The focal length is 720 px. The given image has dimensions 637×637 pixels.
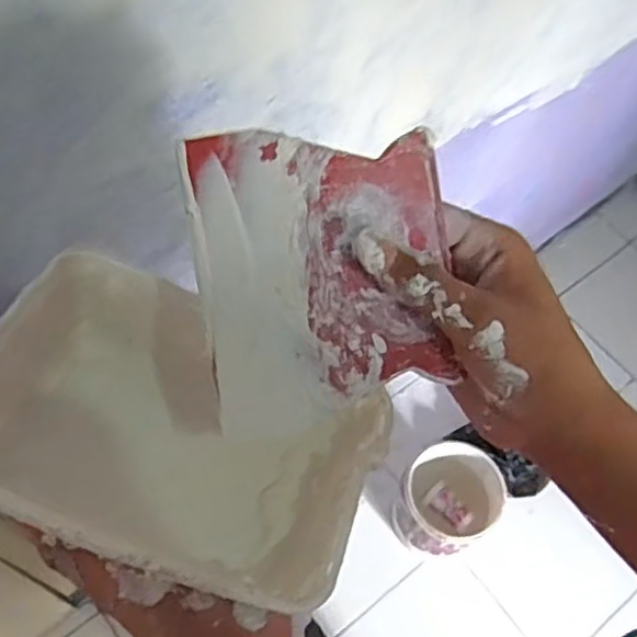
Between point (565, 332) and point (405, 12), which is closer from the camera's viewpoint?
point (565, 332)

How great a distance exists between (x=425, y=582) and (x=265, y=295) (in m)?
1.293

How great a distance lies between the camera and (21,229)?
522mm

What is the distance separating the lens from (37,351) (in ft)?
1.109

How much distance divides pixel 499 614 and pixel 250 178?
1325 millimetres

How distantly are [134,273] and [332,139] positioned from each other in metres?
0.422

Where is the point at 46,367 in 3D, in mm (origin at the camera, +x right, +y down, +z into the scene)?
(-132, 24, 350)

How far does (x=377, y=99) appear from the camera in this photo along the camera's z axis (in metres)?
0.714

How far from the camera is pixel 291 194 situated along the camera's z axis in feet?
0.954

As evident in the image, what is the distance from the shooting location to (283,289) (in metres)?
0.291

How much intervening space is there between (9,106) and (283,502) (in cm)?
28.6

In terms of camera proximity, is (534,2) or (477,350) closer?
(477,350)

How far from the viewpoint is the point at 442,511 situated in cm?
138.8

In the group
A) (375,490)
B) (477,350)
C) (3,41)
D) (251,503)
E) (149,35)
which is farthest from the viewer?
(375,490)

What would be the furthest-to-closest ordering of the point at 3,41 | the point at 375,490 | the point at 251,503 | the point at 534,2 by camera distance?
1. the point at 375,490
2. the point at 534,2
3. the point at 3,41
4. the point at 251,503

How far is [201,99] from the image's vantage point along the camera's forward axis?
539mm

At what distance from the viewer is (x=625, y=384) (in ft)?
5.649

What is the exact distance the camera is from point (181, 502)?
0.342 meters

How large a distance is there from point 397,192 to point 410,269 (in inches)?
1.40

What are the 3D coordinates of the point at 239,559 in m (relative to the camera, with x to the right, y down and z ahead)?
(-0.036, 0.111, 0.332)

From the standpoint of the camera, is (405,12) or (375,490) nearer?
(405,12)

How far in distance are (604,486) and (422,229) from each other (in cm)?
13.6

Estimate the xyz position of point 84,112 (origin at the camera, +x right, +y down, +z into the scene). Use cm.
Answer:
(-15.4, -13.6, 47.3)
